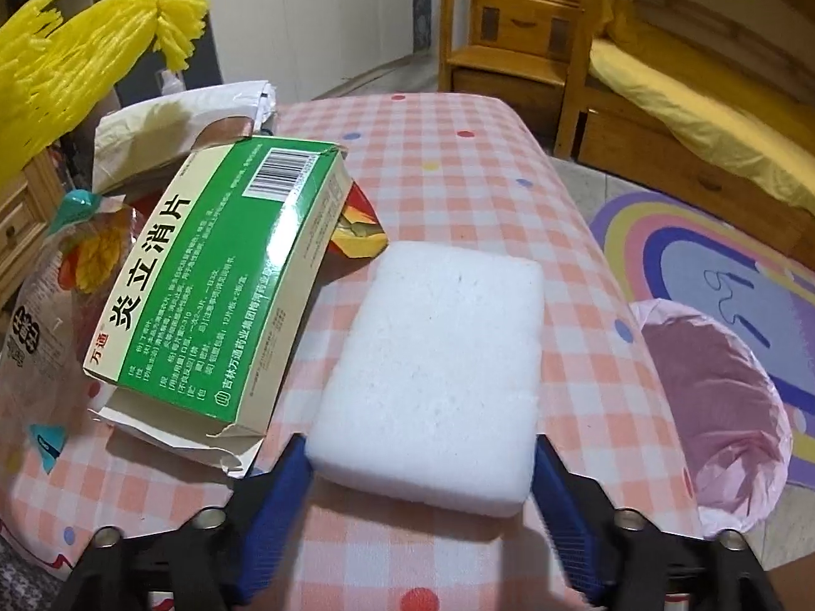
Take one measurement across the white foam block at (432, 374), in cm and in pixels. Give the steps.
Actual span: about 6.5 cm
Endpoints: (340, 358), (538, 393)
Span in pixels = sqrt((538 - 340)^2 + (393 - 358)^2) = 201 px
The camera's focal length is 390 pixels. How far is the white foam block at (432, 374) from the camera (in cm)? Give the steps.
Distance = focal length * actual span / span in pixels = 390 * 6.5 / 201 = 12.6 cm
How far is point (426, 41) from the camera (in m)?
2.001
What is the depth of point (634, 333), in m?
0.186
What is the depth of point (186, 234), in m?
0.137
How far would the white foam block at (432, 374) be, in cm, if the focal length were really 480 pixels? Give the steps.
Distance = focal length * actual span / span in pixels = 480 * 6.5 / 201 = 15.5 cm
